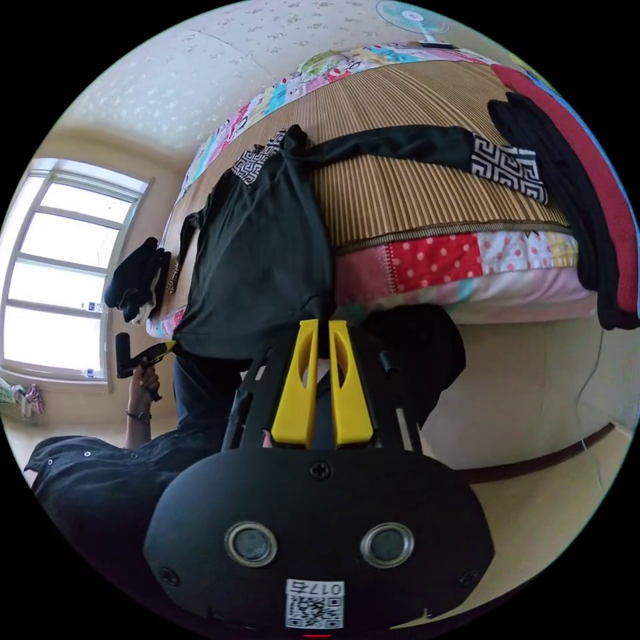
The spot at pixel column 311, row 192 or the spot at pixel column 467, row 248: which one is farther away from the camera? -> spot at pixel column 311, row 192
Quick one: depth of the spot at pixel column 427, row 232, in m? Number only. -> 0.176
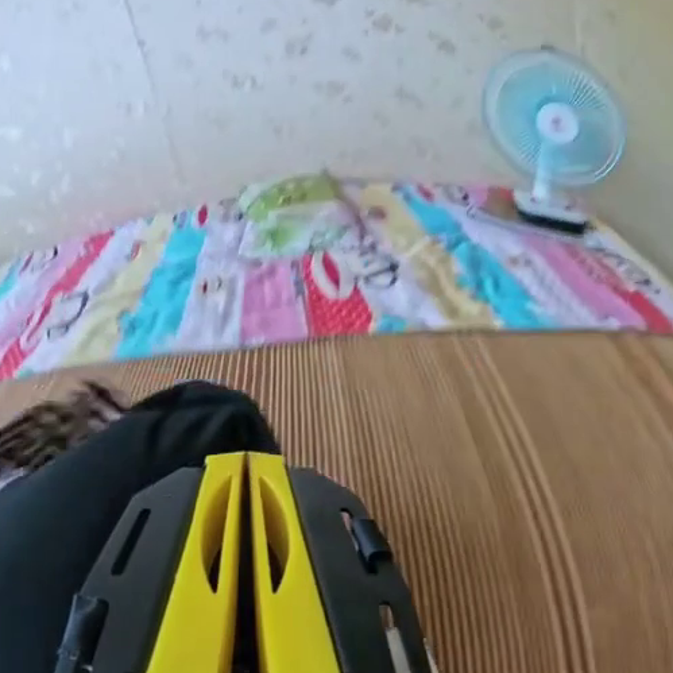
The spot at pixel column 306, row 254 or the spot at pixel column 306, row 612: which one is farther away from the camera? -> spot at pixel column 306, row 254
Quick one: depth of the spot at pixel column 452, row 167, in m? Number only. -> 1.196
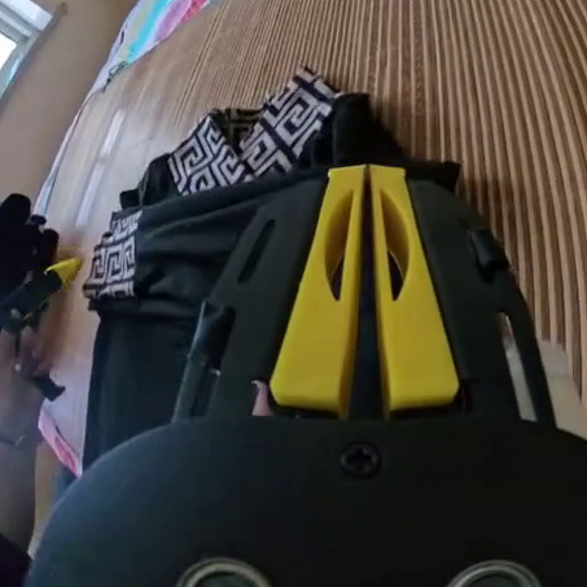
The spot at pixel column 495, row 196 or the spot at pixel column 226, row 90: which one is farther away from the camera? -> spot at pixel column 226, row 90
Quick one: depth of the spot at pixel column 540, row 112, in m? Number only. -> 0.183
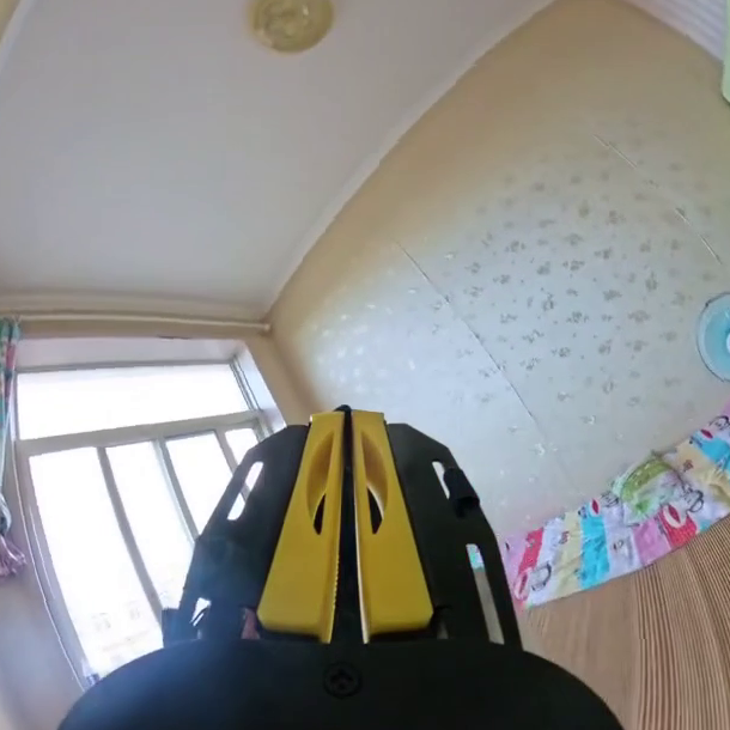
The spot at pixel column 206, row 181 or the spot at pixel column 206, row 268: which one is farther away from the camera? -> spot at pixel column 206, row 268
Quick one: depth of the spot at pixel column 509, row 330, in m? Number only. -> 1.747
